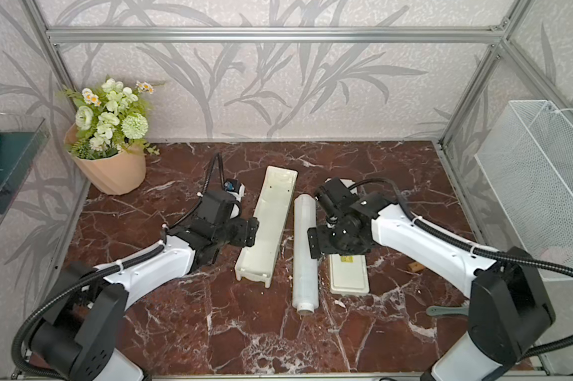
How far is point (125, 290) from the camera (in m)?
0.48
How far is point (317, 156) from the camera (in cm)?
119.7
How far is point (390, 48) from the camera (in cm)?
102.7
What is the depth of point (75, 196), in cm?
114.7
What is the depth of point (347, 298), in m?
0.89
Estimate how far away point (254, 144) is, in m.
1.24
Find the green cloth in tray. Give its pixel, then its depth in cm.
(3, 165), 74.0 cm
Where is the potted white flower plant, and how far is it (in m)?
(106, 136), 0.885 m
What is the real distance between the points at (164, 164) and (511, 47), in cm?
101.8
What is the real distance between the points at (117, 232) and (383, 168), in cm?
81.7
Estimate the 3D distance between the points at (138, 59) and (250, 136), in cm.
43.4
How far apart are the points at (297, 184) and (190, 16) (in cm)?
55.6
